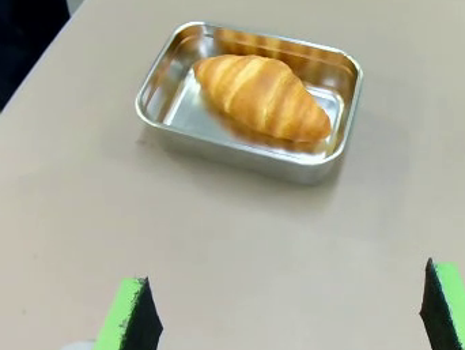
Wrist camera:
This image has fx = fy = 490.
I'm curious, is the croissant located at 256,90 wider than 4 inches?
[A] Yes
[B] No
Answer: B
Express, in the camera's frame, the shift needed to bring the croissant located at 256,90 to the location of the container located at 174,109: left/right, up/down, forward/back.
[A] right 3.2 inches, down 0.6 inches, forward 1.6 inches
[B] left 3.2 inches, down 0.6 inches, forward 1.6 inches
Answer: B
